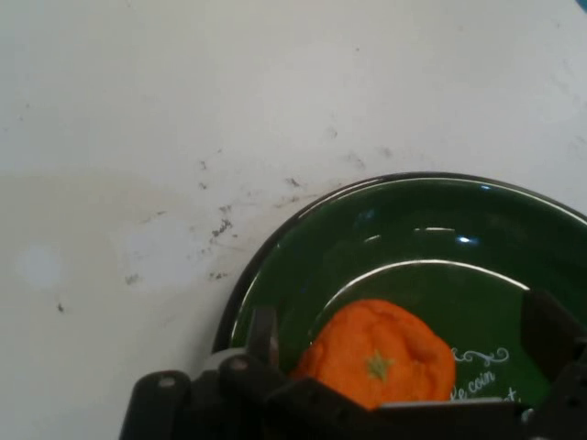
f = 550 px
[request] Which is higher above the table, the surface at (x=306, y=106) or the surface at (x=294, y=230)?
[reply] The surface at (x=294, y=230).
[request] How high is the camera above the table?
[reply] 8.8 in.
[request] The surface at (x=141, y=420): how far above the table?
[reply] 4.3 in.
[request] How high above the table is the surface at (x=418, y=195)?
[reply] 1.0 in.
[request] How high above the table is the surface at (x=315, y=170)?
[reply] 0.0 in.
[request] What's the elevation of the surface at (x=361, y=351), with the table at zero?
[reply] 1.9 in.
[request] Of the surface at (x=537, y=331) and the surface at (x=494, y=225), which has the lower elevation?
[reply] The surface at (x=494, y=225).
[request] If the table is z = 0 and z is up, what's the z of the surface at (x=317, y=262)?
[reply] 0.6 in.
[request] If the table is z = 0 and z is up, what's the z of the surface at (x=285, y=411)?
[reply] 4.5 in.
